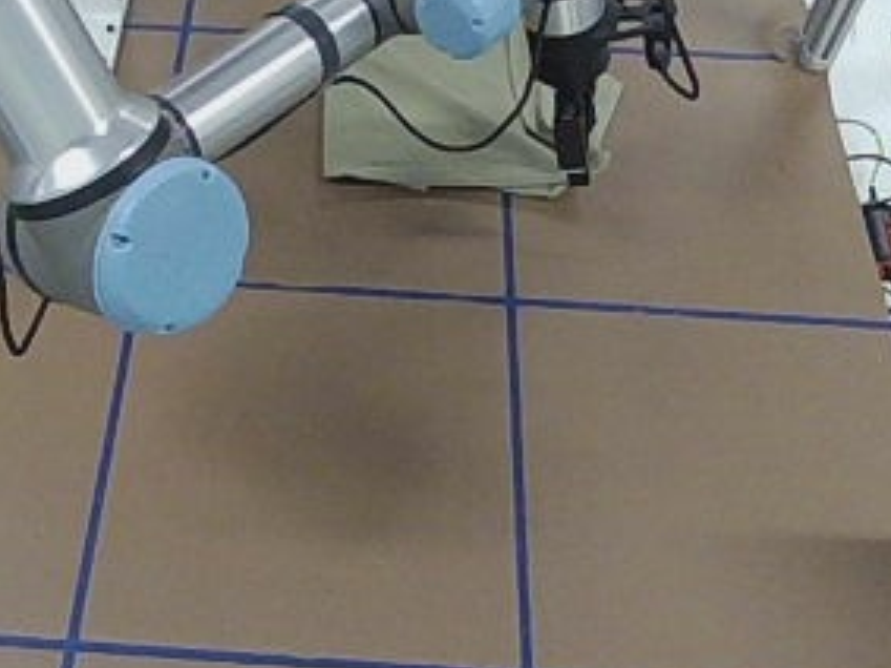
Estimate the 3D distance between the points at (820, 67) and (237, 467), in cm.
87.7
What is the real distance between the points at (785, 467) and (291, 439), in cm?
47.7
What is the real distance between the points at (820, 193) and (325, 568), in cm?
72.3
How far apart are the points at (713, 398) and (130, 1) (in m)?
0.857
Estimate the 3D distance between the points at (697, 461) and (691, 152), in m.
0.409
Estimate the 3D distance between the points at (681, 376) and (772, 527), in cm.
17.5
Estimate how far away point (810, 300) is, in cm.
123.5
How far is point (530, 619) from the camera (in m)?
1.036
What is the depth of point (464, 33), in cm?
94.4
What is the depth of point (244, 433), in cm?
114.1
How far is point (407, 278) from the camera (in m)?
1.250
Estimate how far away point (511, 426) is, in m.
1.145
